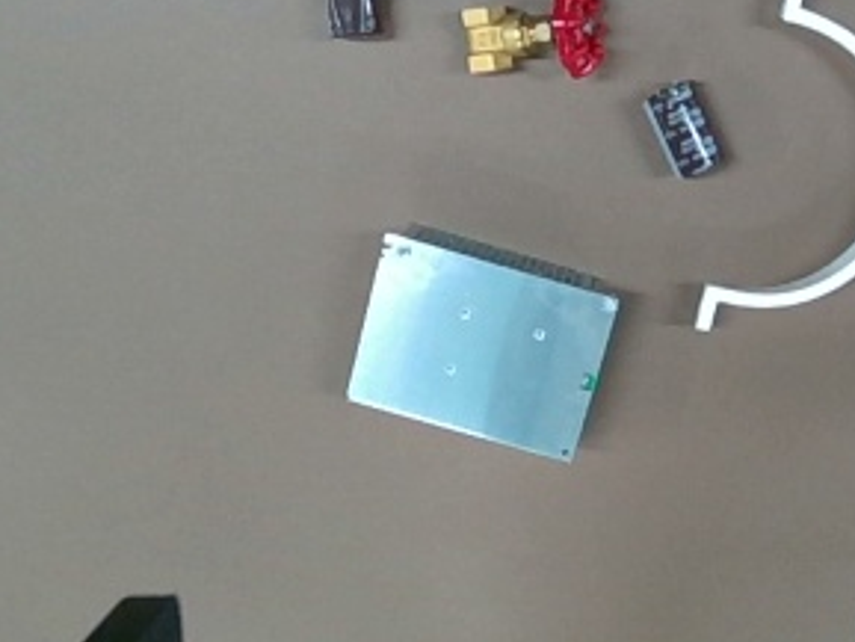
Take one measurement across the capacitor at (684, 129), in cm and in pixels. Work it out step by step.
Physical size ≈ 5.0 cm
Edges: (668, 87), (702, 176)
Apparent size = sqrt((702 - 668)^2 + (176 - 87)^2) = 95 px
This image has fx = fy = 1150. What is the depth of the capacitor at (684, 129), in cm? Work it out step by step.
Distance from the camera = focal length * physical size / apparent size = 1150 * 5.0 / 95 = 60.5 cm
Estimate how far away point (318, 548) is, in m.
0.693
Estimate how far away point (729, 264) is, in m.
0.646
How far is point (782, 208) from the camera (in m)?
0.638
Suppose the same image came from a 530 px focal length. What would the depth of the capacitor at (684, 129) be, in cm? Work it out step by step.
Distance from the camera = focal length * physical size / apparent size = 530 * 5.0 / 95 = 27.9 cm
